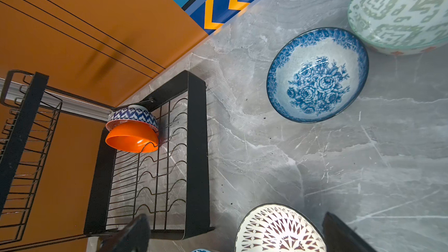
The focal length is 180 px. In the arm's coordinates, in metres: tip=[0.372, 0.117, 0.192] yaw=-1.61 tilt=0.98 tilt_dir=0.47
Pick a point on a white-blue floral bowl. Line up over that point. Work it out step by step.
White-blue floral bowl: at (318, 70)
Where the gripper would land: (313, 202)
Gap right in the picture ≈ 0.036 m
Gap up in the picture ≈ 0.170 m
Picture right, in the arm's axes = (cos(yaw), sin(yaw)) = (cos(-1.61), sin(-1.61)) = (-0.039, -0.999)
Picture up, in the arm's axes = (-sin(yaw), cos(yaw)) = (0.999, -0.039)
Move = gap right * picture right + gap up * picture up = 0.036 * (-0.039, -0.999) + 0.170 * (0.999, -0.039) = (0.168, -0.043) m
Target = tip + move = (0.372, 0.117) + (0.168, -0.043) = (0.540, 0.074) m
Distance to move = sqrt(0.168^2 + (-0.043)^2) = 0.173 m
Lined up before moving (within 0.02 m)? 0.173 >= 0.02, so no
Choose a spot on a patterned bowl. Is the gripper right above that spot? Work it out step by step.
Patterned bowl: at (134, 112)
Where the gripper would land: (313, 202)
Gap right in the picture ≈ -0.345 m
Gap up in the picture ≈ 0.176 m
Picture right, in the arm's axes = (cos(yaw), sin(yaw)) = (cos(-1.61), sin(-1.61)) = (-0.039, -0.999)
Picture up, in the arm's axes = (-sin(yaw), cos(yaw)) = (0.999, -0.039)
Move = gap right * picture right + gap up * picture up = -0.345 * (-0.039, -0.999) + 0.176 * (0.999, -0.039) = (0.189, 0.338) m
Target = tip + move = (0.372, 0.117) + (0.189, 0.338) = (0.561, 0.455) m
Distance to move = sqrt(0.189^2 + 0.338^2) = 0.387 m
Lined up (within 0.02 m)? 0.387 >= 0.02, so no
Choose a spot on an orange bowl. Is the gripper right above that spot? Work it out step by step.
Orange bowl: at (141, 134)
Where the gripper would land: (313, 202)
Gap right in the picture ≈ -0.337 m
Gap up in the picture ≈ 0.130 m
Picture right, in the arm's axes = (cos(yaw), sin(yaw)) = (cos(-1.61), sin(-1.61)) = (-0.039, -0.999)
Picture up, in the arm's axes = (-sin(yaw), cos(yaw)) = (0.999, -0.039)
Move = gap right * picture right + gap up * picture up = -0.337 * (-0.039, -0.999) + 0.130 * (0.999, -0.039) = (0.143, 0.332) m
Target = tip + move = (0.372, 0.117) + (0.143, 0.332) = (0.515, 0.449) m
Distance to move = sqrt(0.143^2 + 0.332^2) = 0.361 m
Lined up (within 0.02 m)? 0.361 >= 0.02, so no
